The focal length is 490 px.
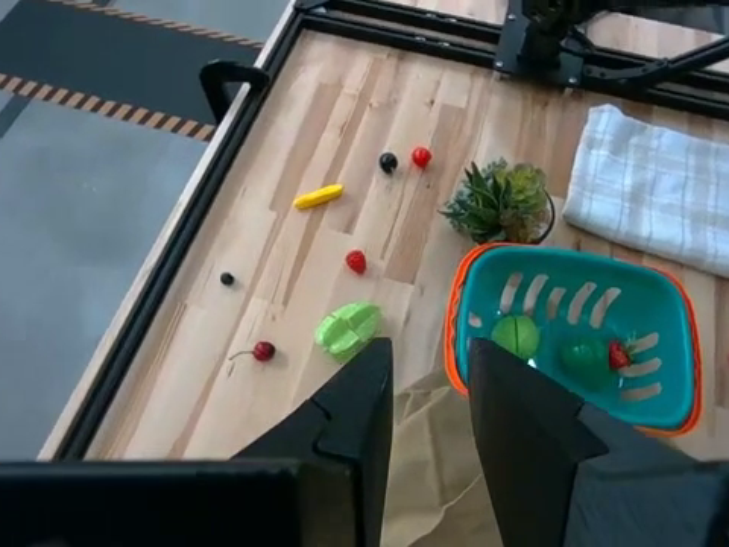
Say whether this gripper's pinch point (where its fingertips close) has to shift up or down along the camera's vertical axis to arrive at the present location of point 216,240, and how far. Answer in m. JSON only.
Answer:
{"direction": "up", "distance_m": 0.060}

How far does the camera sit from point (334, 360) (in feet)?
1.808

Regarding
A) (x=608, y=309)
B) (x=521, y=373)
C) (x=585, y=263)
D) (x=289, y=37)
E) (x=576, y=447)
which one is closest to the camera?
(x=576, y=447)

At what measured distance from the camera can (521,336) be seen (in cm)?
51.5

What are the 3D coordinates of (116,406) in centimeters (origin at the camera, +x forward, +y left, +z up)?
(53.3, 26.2, -14.1)

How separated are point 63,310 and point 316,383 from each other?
4.357 ft

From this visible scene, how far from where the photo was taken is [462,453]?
1.565 feet

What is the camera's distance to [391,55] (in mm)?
756

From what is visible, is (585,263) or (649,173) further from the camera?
(649,173)

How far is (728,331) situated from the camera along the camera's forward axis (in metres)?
0.551

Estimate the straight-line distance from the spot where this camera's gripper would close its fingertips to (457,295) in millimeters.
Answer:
387

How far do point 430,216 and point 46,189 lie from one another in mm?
1630

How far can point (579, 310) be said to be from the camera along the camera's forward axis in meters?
0.539

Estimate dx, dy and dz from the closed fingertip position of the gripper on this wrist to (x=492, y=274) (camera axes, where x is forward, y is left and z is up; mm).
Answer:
(402, -119, 19)

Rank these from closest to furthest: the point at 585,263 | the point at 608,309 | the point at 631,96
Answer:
the point at 585,263
the point at 608,309
the point at 631,96

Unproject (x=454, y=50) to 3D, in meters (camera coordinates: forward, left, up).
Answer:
(0.740, -0.138, 0.338)

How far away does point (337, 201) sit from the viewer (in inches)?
25.28

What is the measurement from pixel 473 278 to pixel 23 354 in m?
1.510

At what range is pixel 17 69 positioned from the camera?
1.989 metres

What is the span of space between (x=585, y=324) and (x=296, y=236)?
1.175ft

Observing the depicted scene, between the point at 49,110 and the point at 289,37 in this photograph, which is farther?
the point at 49,110

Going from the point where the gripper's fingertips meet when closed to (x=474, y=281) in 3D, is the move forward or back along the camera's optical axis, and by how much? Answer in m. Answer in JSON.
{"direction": "forward", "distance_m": 0.384}

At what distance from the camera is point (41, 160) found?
1.796m

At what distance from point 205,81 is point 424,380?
0.512 meters

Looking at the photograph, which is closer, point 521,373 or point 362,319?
point 521,373

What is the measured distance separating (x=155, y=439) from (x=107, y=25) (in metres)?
2.150

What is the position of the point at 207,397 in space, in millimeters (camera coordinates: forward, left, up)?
(537, 168, -133)
